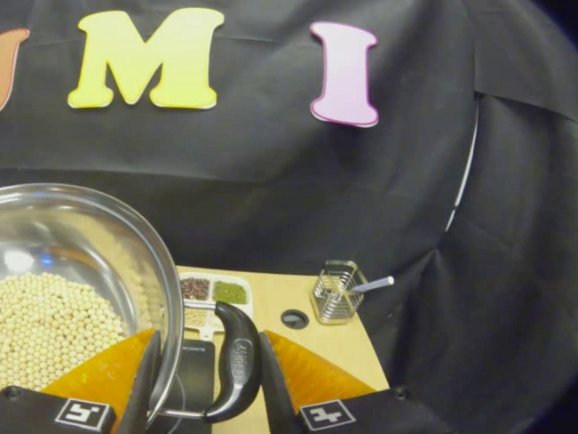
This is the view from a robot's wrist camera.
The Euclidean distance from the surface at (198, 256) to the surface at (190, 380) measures 0.466 m.
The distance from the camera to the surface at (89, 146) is 0.527 m.
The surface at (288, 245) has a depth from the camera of 0.762 m.
